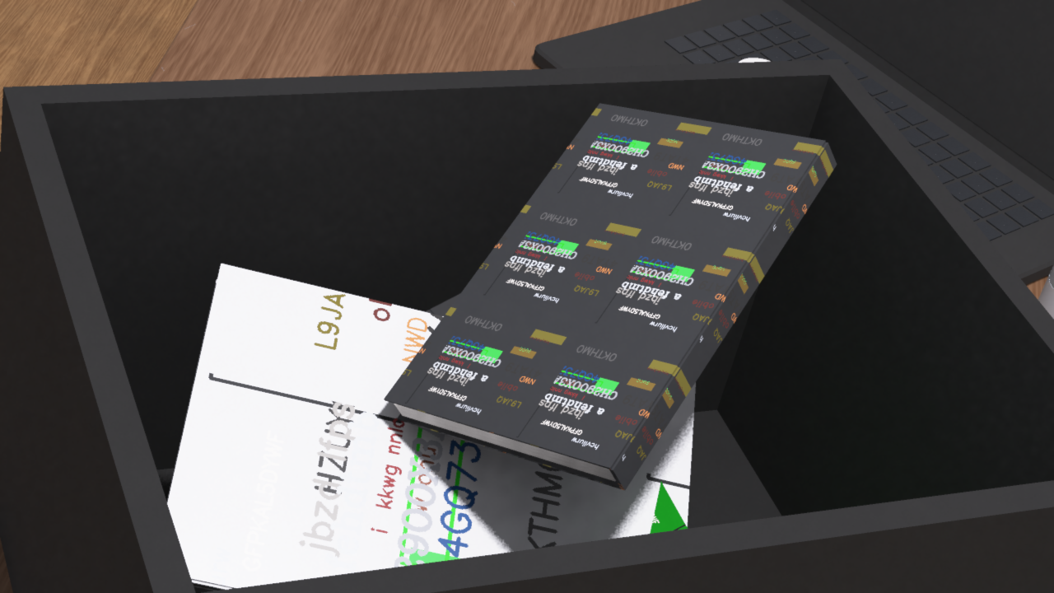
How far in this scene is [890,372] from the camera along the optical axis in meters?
0.954

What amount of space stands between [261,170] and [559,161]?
0.430 feet

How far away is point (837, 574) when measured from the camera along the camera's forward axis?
74.3 centimetres

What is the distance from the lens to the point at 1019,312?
0.860m

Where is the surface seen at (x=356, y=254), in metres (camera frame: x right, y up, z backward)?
(-0.079, 0.019, -0.952)

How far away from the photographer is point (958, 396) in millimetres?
905

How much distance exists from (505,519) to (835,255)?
0.242m

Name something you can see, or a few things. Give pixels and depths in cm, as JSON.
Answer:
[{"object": "book", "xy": [612, 290], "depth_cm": 83.8}]

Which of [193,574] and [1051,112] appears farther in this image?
[1051,112]

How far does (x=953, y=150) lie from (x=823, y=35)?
14.6 centimetres

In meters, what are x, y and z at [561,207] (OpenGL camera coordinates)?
(0.015, 0.038, -0.884)

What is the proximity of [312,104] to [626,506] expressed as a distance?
21.9 cm

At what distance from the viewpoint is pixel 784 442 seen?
105.0 centimetres

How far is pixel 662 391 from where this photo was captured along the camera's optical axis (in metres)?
0.791

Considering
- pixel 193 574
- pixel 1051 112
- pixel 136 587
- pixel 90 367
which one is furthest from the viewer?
pixel 1051 112

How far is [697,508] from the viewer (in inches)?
41.34

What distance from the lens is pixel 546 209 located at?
2.910 ft

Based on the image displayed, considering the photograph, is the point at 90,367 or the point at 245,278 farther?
the point at 245,278
